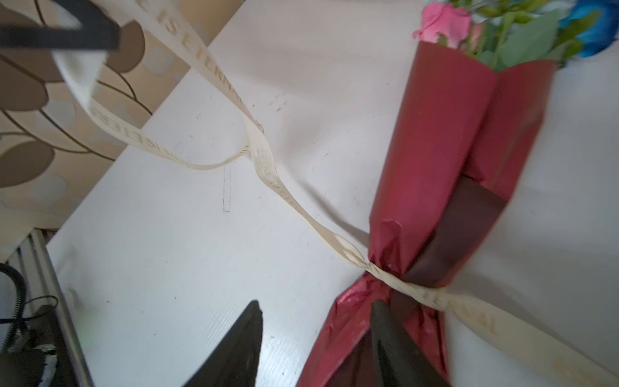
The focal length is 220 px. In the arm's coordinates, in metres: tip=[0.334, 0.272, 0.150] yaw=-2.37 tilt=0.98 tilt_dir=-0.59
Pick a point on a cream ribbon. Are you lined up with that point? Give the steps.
Cream ribbon: pixel (566, 368)
Where the gripper would land, going straight down: (350, 310)
Gap right in the image ≈ 0.143 m
Gap up in the image ≈ -0.036 m
Image right, in the arm's axes = (cos(yaw), sin(yaw)) = (cos(-2.37), sin(-2.37)) = (-0.717, -0.697)
Image up, in the arm's axes = (-sin(yaw), cos(yaw)) = (0.697, -0.717)
Move = gap right * image right + gap up * image up = 0.143 * (-0.717, -0.697) + (-0.036) * (0.697, -0.717) = (-0.128, -0.074) m
New position = tip + move = (0.334, 0.272) + (-0.128, -0.074) = (0.206, 0.198) m
Distance to move = sqrt((-0.128)^2 + (-0.074)^2) = 0.148 m
Lined up (within 0.02 m)? 0.148 >= 0.02, so no
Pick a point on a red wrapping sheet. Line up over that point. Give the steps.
Red wrapping sheet: pixel (471, 112)
Where the gripper would land, going straight down: (350, 310)
Gap right in the image ≈ 0.111 m
Gap up in the image ≈ 0.125 m
Image right, in the arm's axes = (cos(yaw), sin(yaw)) = (cos(-2.37), sin(-2.37)) = (-0.717, -0.697)
Image up, in the arm's axes = (-sin(yaw), cos(yaw)) = (0.697, -0.717)
Move = gap right * image right + gap up * image up = 0.111 * (-0.717, -0.697) + 0.125 * (0.697, -0.717) = (0.008, -0.167) m
New position = tip + move = (0.334, 0.272) + (0.008, -0.167) = (0.342, 0.105) m
Distance to move = sqrt(0.008^2 + (-0.167)^2) = 0.167 m
Lined up already (within 0.02 m)? 0.167 >= 0.02, so no
